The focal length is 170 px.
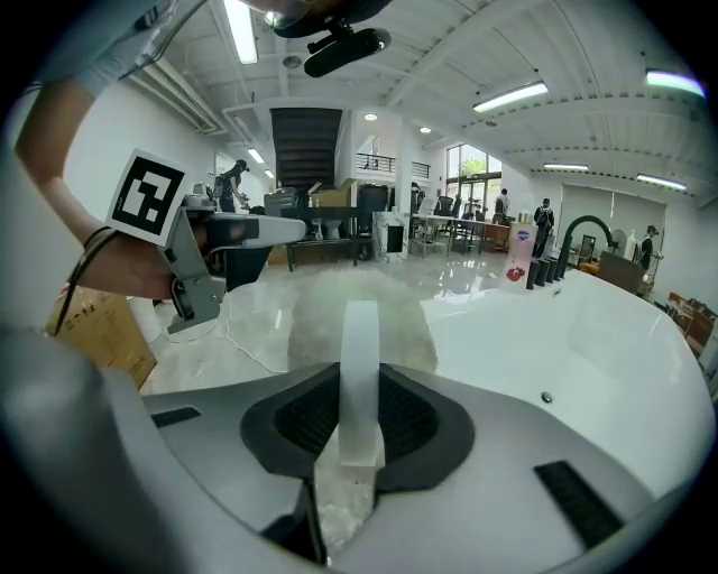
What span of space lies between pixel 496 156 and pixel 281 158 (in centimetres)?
543.3

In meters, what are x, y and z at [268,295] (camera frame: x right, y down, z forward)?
(-0.932, 0.142, 1.620)

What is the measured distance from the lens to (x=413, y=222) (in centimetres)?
340.2

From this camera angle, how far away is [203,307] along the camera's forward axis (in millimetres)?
138

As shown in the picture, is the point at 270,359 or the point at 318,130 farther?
the point at 318,130

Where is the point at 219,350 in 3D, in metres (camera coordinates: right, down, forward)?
(-0.897, 0.440, 0.862)

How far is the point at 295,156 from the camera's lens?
3230mm

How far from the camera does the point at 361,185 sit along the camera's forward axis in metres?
2.893

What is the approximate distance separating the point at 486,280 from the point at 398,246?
4.626ft

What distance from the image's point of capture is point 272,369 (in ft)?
2.565

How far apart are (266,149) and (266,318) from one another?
4943mm

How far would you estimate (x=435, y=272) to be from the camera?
231.4cm

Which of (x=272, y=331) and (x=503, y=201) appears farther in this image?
(x=503, y=201)

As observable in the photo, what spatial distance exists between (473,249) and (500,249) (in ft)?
3.275

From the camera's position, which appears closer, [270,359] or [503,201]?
[270,359]

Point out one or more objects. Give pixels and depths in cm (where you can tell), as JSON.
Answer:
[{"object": "bathtub", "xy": [561, 349]}, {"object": "pink bottle", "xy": [516, 257], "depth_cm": 35.0}, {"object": "white strap handle", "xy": [359, 362]}]

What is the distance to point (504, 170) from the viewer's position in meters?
3.842

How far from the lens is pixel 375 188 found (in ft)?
9.645
